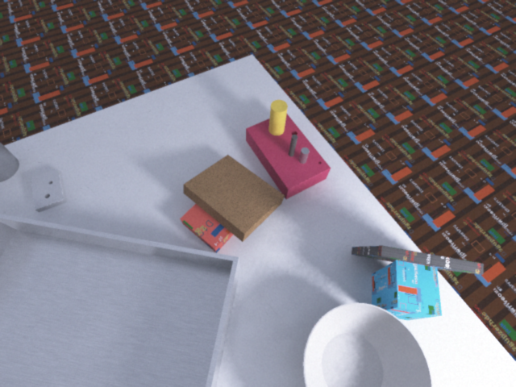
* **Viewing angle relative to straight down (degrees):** 28 degrees
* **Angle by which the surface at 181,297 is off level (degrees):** 0 degrees
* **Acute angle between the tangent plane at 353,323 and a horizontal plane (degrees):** 45 degrees
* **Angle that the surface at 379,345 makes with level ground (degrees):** 41 degrees
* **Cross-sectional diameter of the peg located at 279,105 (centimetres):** 3.0 cm
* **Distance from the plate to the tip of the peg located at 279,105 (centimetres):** 6.2 cm
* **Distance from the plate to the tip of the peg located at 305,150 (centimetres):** 3.0 cm
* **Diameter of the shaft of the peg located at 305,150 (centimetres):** 1.4 cm
